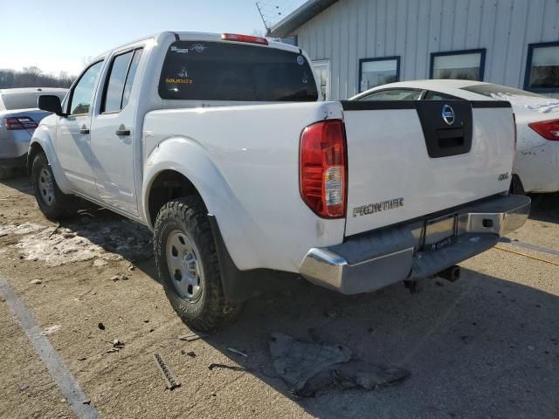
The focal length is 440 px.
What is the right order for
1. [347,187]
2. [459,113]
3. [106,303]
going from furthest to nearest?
1. [106,303]
2. [459,113]
3. [347,187]

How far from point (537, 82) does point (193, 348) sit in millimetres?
8481

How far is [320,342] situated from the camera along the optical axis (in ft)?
9.72

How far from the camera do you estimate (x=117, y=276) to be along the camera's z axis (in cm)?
416

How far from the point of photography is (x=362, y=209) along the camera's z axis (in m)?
2.31

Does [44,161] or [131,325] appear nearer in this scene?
[131,325]

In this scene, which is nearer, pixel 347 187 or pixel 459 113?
pixel 347 187

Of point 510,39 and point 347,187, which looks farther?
point 510,39

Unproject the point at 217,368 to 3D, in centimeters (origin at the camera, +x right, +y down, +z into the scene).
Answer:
(-38, 98, 272)

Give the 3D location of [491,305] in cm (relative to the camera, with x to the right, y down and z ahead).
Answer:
(165, 75, 344)

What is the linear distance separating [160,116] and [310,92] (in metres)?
1.83

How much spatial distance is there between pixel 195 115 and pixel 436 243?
5.68ft

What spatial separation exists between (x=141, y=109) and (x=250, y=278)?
5.64ft

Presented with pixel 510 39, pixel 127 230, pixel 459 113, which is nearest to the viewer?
pixel 459 113

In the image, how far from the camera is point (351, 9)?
434 inches

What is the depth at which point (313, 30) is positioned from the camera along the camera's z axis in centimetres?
1200

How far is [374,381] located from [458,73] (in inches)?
339

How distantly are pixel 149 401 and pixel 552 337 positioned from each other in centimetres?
262

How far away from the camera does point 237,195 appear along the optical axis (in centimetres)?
254

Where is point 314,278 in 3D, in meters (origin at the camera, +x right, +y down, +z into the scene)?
(0.18, 0.36, 2.28)

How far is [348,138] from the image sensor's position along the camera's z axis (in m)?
2.18

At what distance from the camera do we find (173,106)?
3.62 meters

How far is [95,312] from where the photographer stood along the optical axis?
137 inches
